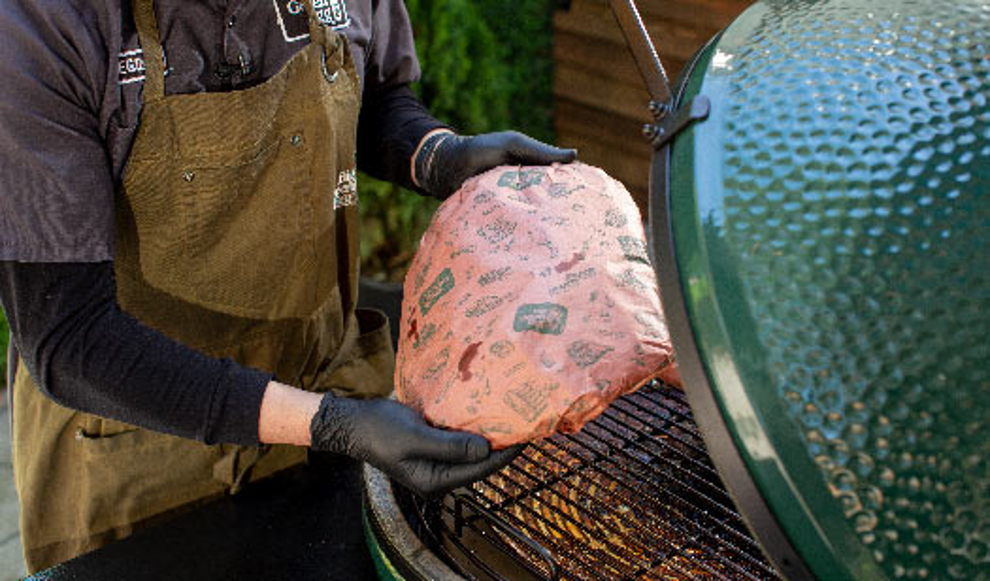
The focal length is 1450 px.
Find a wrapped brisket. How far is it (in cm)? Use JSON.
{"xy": [528, 306], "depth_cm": 151.8}
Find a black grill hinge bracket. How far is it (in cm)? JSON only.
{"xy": [674, 121], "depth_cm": 139.0}
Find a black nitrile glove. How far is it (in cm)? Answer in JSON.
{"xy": [404, 444], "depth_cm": 159.4}
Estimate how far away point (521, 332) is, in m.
1.503
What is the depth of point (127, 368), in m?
1.676
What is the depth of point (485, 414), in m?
1.514
